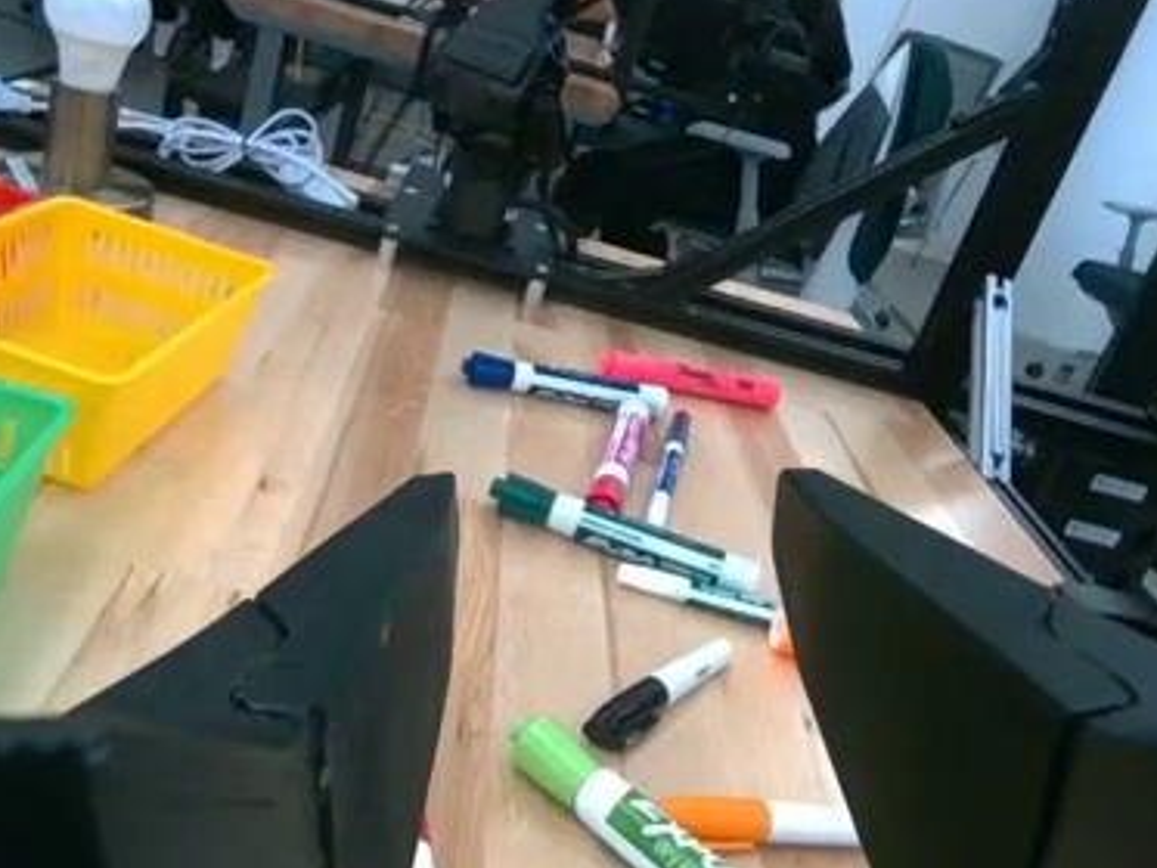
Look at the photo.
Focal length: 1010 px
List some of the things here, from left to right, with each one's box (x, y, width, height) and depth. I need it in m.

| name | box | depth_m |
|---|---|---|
| blue marker | [462, 353, 208, 65] | 0.554 |
| green marker | [490, 474, 270, 118] | 0.435 |
| black marker | [583, 639, 149, 114] | 0.339 |
| red marker | [586, 400, 65, 112] | 0.466 |
| pink highlighter | [599, 350, 183, 62] | 0.643 |
| orange marker | [661, 797, 198, 55] | 0.308 |

